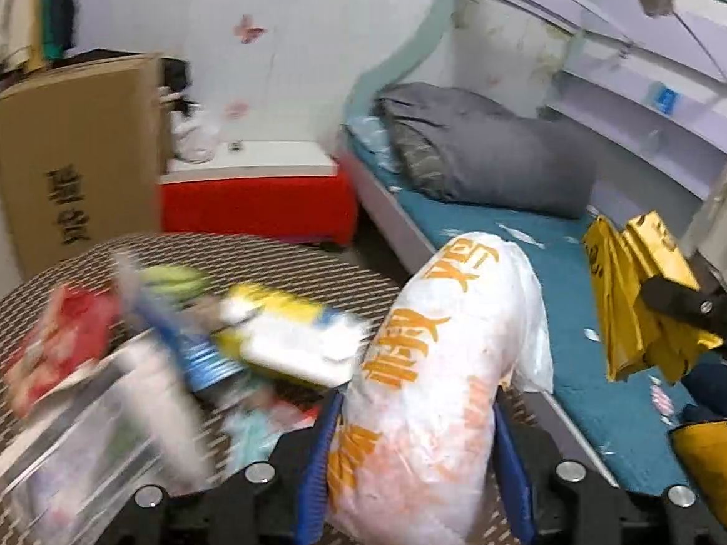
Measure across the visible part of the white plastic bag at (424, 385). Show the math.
Actual span: about 4.1 cm
Edge pixels: (365, 353), (495, 424)
Span in the image = sqrt((495 - 365)^2 + (424 - 353)^2) = 148 px
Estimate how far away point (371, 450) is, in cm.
8.6
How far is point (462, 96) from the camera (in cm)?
157.3
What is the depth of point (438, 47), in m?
1.494
